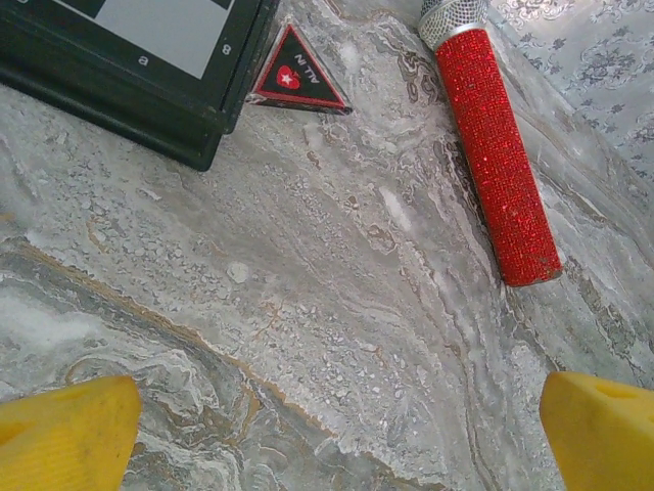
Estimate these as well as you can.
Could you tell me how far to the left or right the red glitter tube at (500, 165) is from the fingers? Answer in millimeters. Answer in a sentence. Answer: The lateral move that lines the hand up with the red glitter tube at (500, 165) is 115 mm right.
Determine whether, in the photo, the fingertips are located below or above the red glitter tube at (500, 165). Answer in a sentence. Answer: In the photo, the fingertips are below the red glitter tube at (500, 165).
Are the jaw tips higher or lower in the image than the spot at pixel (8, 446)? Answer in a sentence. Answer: The jaw tips are higher in the image.
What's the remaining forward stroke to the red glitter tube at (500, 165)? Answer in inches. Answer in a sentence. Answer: For the fingertips to be even with the red glitter tube at (500, 165), the arm must advance 8.3 in.
